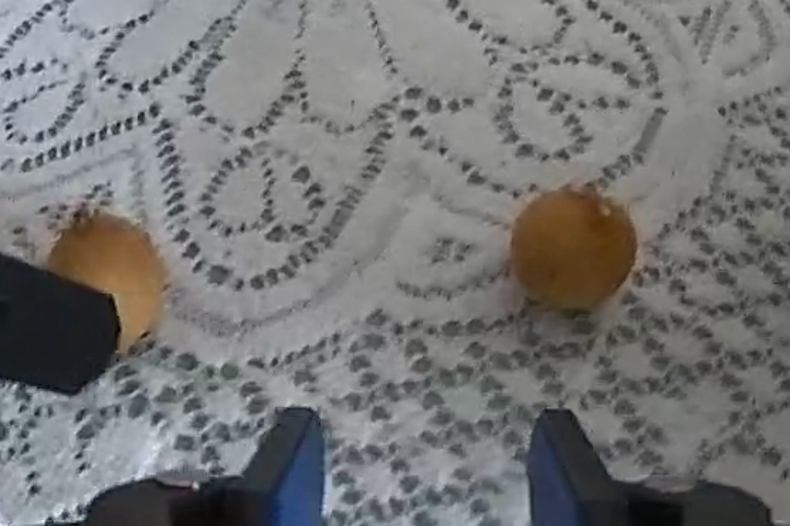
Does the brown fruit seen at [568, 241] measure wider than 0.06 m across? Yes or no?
no
